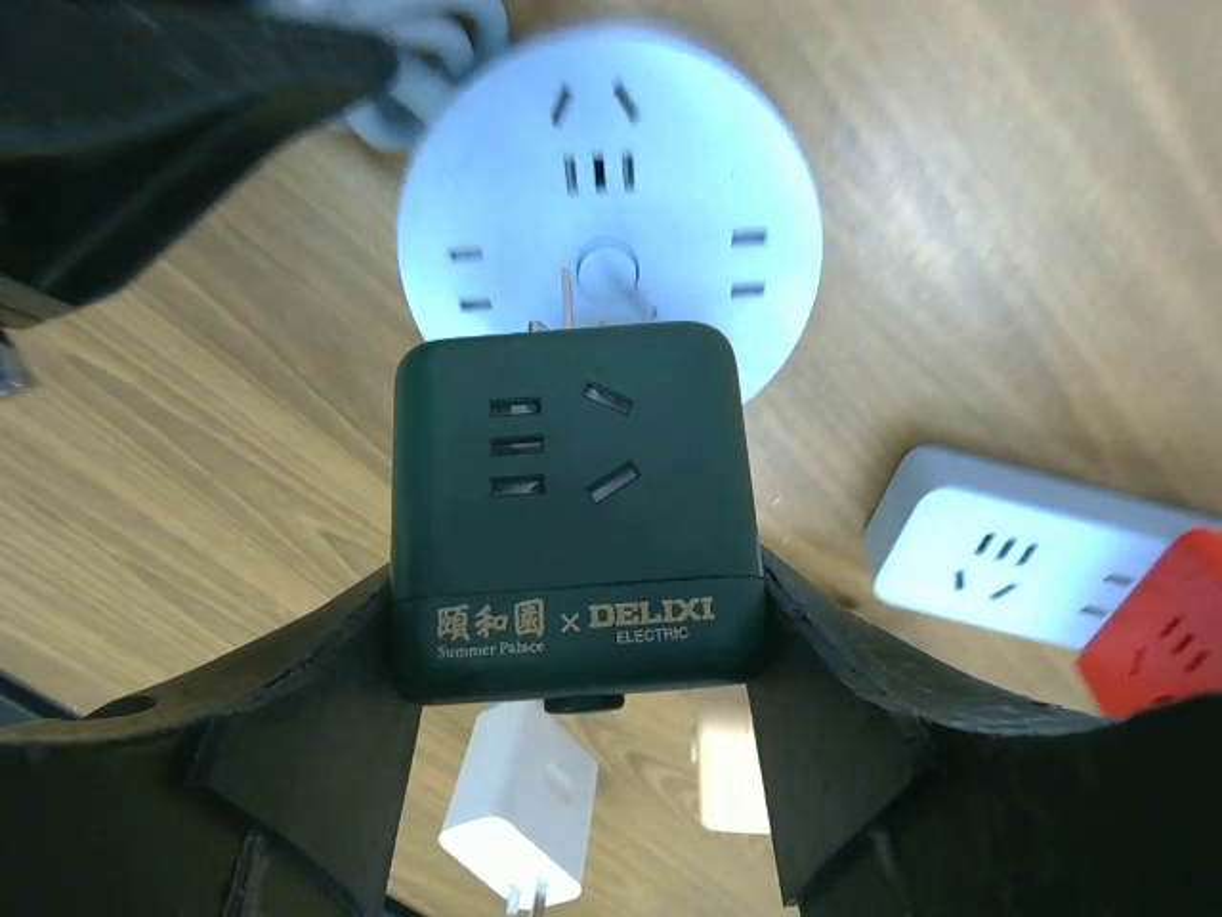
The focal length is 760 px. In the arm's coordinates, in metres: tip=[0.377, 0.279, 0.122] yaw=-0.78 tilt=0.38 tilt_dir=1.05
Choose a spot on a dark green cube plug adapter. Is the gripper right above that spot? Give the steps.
Dark green cube plug adapter: at (575, 553)
Going straight down, the gripper lands at: (588, 562)
Error right in the picture ≈ 0.003 m
Error up in the picture ≈ 0.024 m
Picture right, in the arm's axes = (cos(yaw), sin(yaw)) = (cos(-0.78), sin(-0.78)) = (0.711, -0.703)
Picture up, in the arm's axes = (-sin(yaw), cos(yaw)) = (0.703, 0.711)
Move = error right × picture right + error up × picture up = 0.003 × (0.711, -0.703) + 0.024 × (0.703, 0.711) = (0.019, 0.015) m
Target = tip + move = (0.377, 0.279) + (0.019, 0.015) = (0.396, 0.294) m
Length of the move = √(0.019² + 0.015²) = 0.024 m
Lined up (within 0.02 m)? 0.024 ≥ 0.02, so no
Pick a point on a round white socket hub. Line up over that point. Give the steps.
Round white socket hub: at (613, 157)
Going straight down, the gripper lands at: (588, 562)
Error right in the picture ≈ 0.001 m
Error up in the picture ≈ 0.069 m
Picture right, in the arm's axes = (cos(yaw), sin(yaw)) = (cos(-0.78), sin(-0.78)) = (0.711, -0.703)
Picture up, in the arm's axes = (-sin(yaw), cos(yaw)) = (0.703, 0.711)
Move = error right × picture right + error up × picture up = 0.001 × (0.711, -0.703) + 0.069 × (0.703, 0.711) = (0.049, 0.048) m
Target = tip + move = (0.377, 0.279) + (0.049, 0.048) = (0.426, 0.327) m
Length of the move = √(0.049² + 0.048²) = 0.069 m
Lined up already (within 0.02 m)? 0.069 ≥ 0.02, so no
